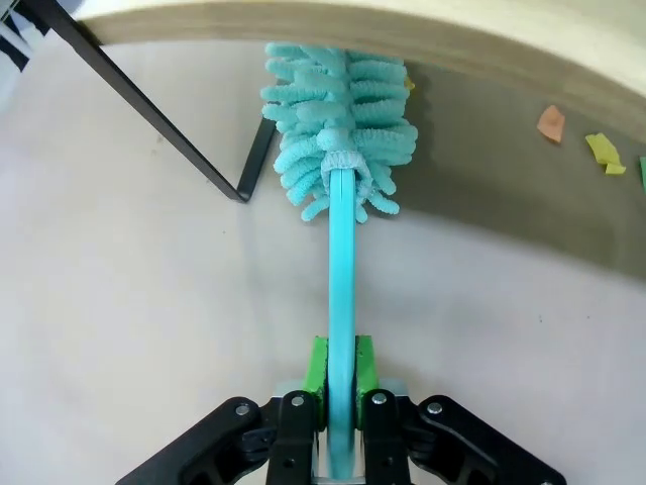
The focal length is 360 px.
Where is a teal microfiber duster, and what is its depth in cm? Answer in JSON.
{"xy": [337, 103], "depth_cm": 13.6}
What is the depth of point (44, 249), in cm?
25.8
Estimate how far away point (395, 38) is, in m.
0.068
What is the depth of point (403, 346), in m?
0.203
